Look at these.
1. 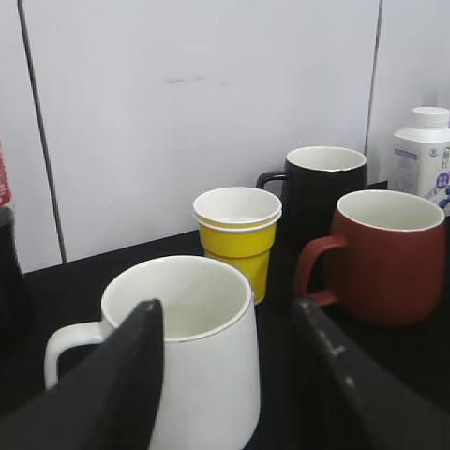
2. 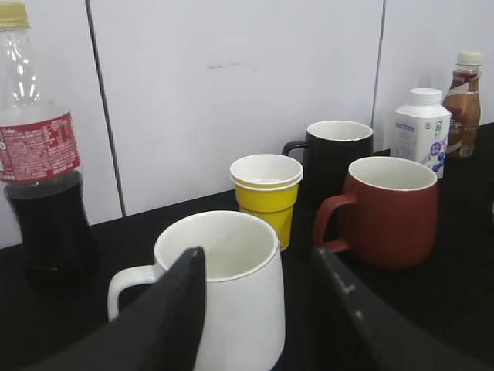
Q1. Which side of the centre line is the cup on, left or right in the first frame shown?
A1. right

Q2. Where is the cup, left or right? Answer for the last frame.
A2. right

